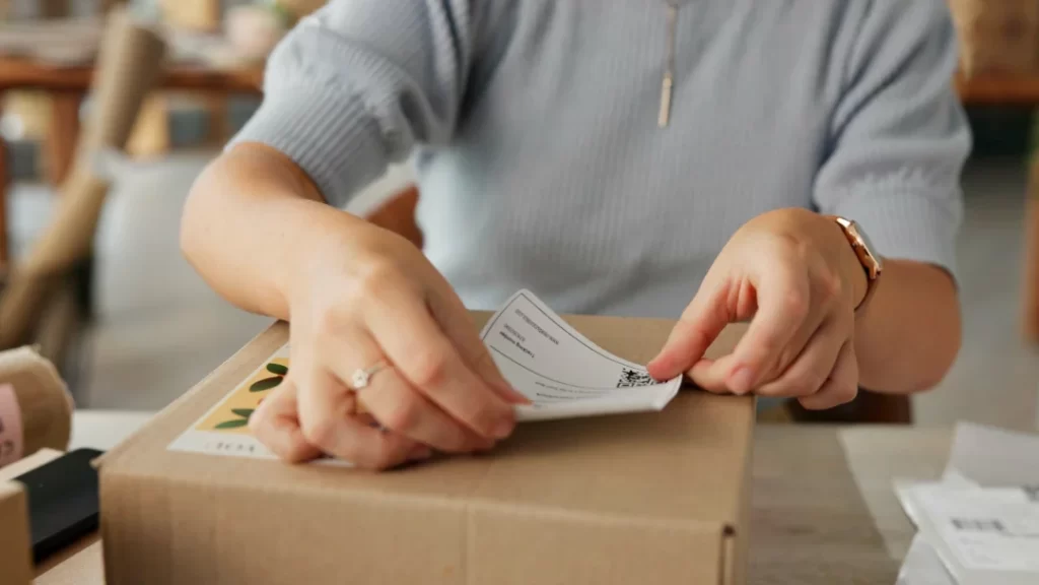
<question>Guess the length of the cardboard box located at [442, 501].</question>
<answer>0.289m</answer>
<question>Find the depth of the cardboard box located at [442, 501].</question>
<answer>0.684m</answer>
<question>Compute the depth of the gold watch located at [862, 256] in camera coordinates.</question>
<answer>0.884m</answer>
